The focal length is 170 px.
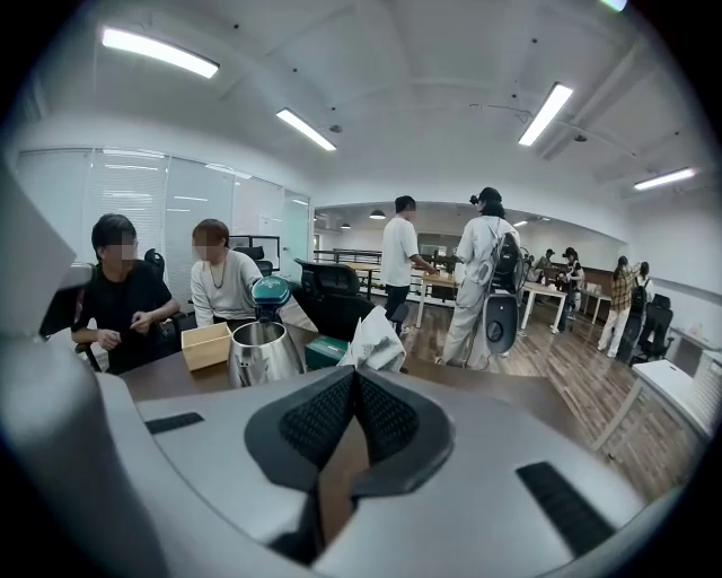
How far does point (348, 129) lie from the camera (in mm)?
2785

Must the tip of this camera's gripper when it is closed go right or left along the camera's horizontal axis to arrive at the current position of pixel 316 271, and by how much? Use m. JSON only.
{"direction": "left", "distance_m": 0.168}

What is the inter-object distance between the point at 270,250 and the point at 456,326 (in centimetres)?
228.2

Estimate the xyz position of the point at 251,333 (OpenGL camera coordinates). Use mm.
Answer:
(-203, -91, -287)

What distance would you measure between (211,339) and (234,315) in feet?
2.260

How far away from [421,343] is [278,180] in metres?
3.988

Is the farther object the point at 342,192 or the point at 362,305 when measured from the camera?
the point at 342,192

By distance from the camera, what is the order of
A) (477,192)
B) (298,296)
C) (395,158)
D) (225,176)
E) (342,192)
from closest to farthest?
(298,296) < (225,176) < (477,192) < (395,158) < (342,192)

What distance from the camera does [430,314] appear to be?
3049 mm

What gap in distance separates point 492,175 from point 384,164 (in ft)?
7.608

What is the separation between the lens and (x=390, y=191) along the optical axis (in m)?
3.452

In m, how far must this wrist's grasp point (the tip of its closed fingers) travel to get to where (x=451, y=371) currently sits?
0.533

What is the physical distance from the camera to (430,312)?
3.158 meters

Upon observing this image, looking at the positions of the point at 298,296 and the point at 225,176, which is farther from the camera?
the point at 225,176

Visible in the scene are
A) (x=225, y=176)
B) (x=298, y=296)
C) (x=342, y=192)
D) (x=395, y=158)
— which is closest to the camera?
(x=298, y=296)

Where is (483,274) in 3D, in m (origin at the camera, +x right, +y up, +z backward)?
(0.983, 0.086, -1.163)

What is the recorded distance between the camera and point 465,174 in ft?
9.040

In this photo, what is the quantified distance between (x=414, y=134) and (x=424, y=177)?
1.001 m

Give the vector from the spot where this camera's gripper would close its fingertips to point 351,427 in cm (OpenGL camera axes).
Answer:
(-0.7, -24.3, -19.0)

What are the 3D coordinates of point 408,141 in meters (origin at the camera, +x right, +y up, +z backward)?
(1.110, 3.160, -2.998)

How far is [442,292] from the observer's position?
364.8 cm

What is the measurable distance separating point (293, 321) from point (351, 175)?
3545 millimetres

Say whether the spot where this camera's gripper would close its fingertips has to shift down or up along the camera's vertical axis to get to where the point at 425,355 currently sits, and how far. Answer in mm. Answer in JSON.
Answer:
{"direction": "down", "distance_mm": 731}

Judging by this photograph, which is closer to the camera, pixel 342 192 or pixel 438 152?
pixel 438 152

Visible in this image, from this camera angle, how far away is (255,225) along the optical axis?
2820mm

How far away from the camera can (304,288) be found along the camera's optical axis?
72.4 cm

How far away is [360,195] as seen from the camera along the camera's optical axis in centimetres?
374.7
